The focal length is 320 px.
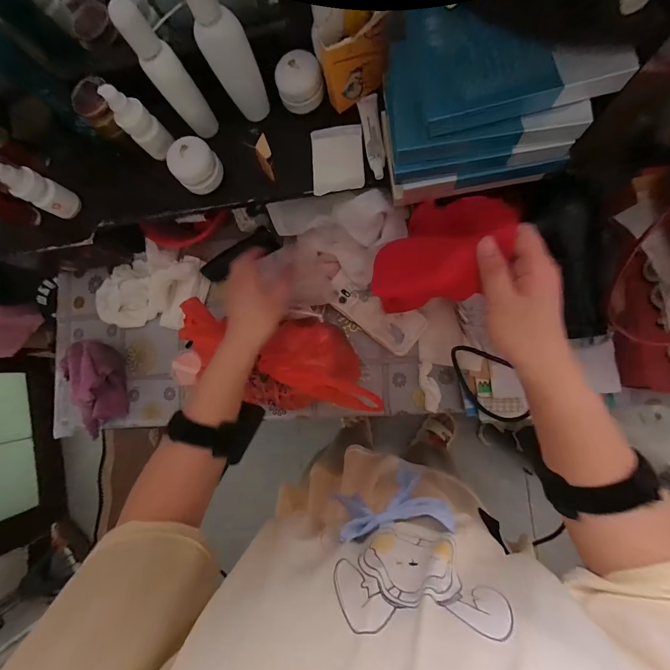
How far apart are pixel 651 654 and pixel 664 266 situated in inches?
15.18

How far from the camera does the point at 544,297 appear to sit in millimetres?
231

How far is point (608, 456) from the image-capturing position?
22.7 cm

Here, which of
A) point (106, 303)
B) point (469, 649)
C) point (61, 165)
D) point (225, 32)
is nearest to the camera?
point (469, 649)

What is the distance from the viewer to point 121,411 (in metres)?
0.585

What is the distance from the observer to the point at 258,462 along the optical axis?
124.8 centimetres

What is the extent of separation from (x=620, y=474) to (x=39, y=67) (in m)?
0.791

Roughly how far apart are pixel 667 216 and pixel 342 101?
1.360 feet

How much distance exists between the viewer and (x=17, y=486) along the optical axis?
4.189ft

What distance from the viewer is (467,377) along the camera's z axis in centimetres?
48.0

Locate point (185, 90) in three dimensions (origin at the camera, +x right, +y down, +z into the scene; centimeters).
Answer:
(-18.7, -30.6, 40.1)

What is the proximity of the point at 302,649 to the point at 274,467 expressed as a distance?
3.882 feet

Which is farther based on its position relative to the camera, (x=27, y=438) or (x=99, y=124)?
(x=27, y=438)

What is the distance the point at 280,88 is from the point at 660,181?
1.601ft

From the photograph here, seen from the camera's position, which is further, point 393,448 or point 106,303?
point 393,448

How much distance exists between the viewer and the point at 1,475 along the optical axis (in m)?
1.216

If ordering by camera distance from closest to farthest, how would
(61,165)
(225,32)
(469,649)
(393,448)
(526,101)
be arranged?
(469,649), (526,101), (225,32), (61,165), (393,448)

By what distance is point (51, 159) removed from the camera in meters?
0.493

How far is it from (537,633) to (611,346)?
1.380ft

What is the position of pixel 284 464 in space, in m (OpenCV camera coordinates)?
(-0.200, 0.513, 1.267)

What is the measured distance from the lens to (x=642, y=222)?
0.378 metres

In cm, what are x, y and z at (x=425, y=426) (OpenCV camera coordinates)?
(32.0, 32.2, 113.5)

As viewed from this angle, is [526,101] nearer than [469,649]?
No
